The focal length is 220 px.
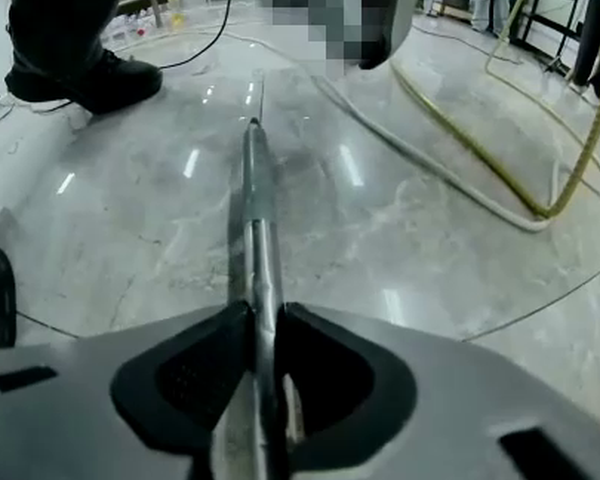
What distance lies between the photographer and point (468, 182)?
0.192m

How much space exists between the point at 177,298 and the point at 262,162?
4.72 inches

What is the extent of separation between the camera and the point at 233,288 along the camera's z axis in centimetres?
13.5

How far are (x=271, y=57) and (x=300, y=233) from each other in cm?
41.2

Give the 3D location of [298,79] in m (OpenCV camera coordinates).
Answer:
(0.004, -0.248, 0.293)

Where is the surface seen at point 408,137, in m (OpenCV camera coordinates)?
(0.124, -0.109, 0.223)

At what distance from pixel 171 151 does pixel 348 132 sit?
0.630ft

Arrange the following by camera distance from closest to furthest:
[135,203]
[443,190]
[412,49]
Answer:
[135,203] → [443,190] → [412,49]

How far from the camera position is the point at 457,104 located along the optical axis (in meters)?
0.282

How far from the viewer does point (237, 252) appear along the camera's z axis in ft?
0.482

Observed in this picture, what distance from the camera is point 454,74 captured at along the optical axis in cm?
36.9

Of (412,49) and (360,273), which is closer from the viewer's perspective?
(360,273)

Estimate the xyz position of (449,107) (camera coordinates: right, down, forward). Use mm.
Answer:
(235, -187, 273)

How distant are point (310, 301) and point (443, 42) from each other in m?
1.082

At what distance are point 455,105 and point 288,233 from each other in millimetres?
345

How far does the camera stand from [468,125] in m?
0.251

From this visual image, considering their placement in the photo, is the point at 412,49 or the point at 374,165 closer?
the point at 374,165

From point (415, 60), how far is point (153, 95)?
1.869ft

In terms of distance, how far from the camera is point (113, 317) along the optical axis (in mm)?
116

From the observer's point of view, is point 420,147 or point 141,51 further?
point 141,51

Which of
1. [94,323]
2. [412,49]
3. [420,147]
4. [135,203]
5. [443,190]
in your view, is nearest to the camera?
[94,323]

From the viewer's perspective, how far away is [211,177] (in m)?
0.180

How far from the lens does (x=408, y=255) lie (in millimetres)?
153
